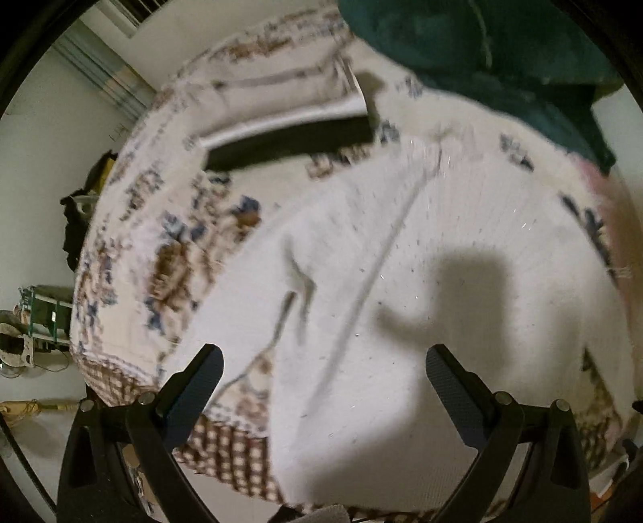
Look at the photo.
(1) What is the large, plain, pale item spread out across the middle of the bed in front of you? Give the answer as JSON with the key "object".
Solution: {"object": "white cloth"}
(2) Find the distance between the spot at pixel [400, 375] and the spot at pixel [443, 141]. Give it in cm.
Solution: about 34.9 cm
(3) How much distance lies between the floral bedspread seen at [161, 250] and the spot at pixel [439, 453], point to point? Give it in cm.
Solution: about 58.3 cm
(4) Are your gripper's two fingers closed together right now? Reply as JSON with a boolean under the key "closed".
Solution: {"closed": false}
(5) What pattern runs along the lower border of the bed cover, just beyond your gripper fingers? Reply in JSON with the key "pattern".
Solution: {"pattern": "brown and white checks"}
